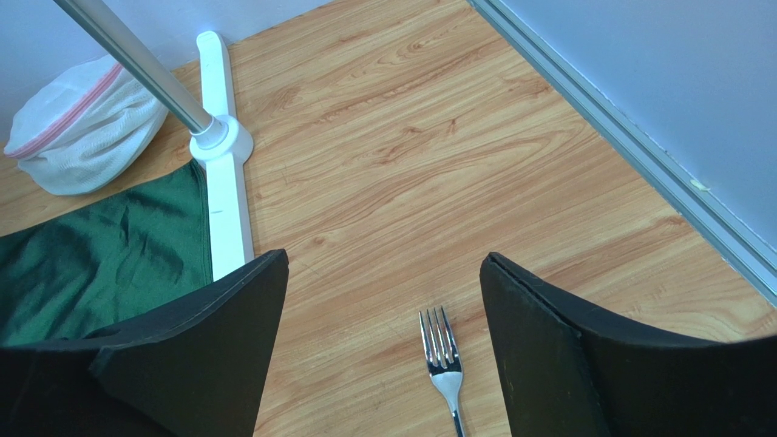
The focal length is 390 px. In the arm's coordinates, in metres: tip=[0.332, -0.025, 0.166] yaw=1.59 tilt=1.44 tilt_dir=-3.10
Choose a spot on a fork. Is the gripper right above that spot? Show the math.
Fork: pixel (444, 363)
Going straight down, the gripper lands at: (426, 352)
Gap right in the image ≈ 0.012 m
Gap up in the image ≈ -0.008 m
Image right, in the arm's axes = (cos(yaw), sin(yaw)) = (cos(1.59), sin(1.59)) = (-0.019, 1.000)
Image up, in the arm's axes = (-sin(yaw), cos(yaw)) = (-1.000, -0.019)
Move = gap right * image right + gap up * image up = 0.012 * (-0.019, 1.000) + (-0.008) * (-1.000, -0.019) = (0.008, 0.012) m
New position = tip + move = (0.332, -0.025) + (0.008, 0.012) = (0.340, -0.013) m
Length of the move = sqrt(0.008^2 + 0.012^2) = 0.014 m
Lined up (within 0.02 m)? 0.014 < 0.02, so yes
